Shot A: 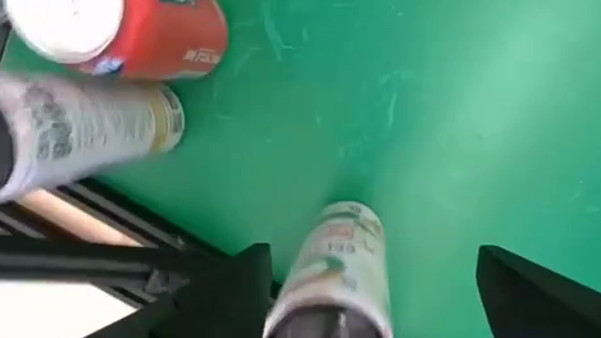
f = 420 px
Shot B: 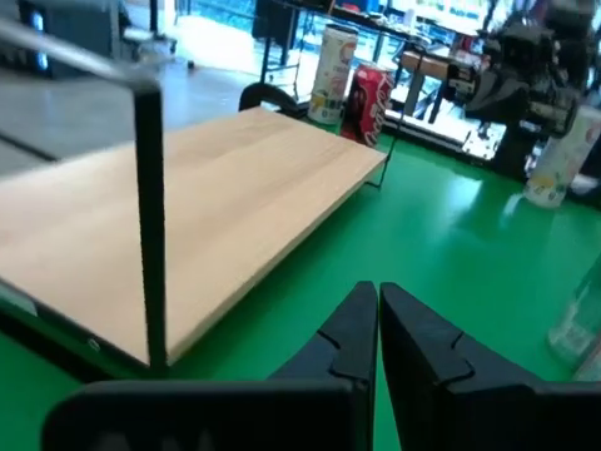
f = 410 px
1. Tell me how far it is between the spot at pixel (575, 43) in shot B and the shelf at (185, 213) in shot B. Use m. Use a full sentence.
In the real scene, the spot at pixel (575, 43) in shot B and the shelf at (185, 213) in shot B are separated by 0.521 metres, point to point.
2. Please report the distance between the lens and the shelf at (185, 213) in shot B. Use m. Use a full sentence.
The image puts the shelf at (185, 213) in shot B at a depth of 0.320 metres.
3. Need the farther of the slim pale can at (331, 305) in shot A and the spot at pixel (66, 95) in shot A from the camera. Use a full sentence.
From the camera's viewpoint, the farther of the slim pale can at (331, 305) in shot A and the spot at pixel (66, 95) in shot A is the spot at pixel (66, 95) in shot A.
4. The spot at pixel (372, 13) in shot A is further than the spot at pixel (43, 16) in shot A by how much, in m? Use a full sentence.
The spot at pixel (372, 13) in shot A is farther from the camera than the spot at pixel (43, 16) in shot A by 0.087 metres.
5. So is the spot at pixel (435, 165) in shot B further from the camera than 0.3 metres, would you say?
yes
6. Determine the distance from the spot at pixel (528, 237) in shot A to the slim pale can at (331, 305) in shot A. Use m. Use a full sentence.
The spot at pixel (528, 237) in shot A and the slim pale can at (331, 305) in shot A are 0.193 metres apart.
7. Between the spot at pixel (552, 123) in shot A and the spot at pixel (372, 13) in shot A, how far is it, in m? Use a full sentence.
The spot at pixel (552, 123) in shot A lies at a distance from the spot at pixel (372, 13) in shot A of about 0.141 metres.
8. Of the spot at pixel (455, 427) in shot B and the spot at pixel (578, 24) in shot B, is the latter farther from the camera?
yes
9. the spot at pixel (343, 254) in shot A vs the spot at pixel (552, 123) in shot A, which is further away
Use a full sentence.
Out of the spot at pixel (343, 254) in shot A and the spot at pixel (552, 123) in shot A, the one further from the camera is the spot at pixel (552, 123) in shot A.
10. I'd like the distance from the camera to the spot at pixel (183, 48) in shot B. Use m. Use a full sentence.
The distance between the lens and the spot at pixel (183, 48) in shot B is 3.935 metres.
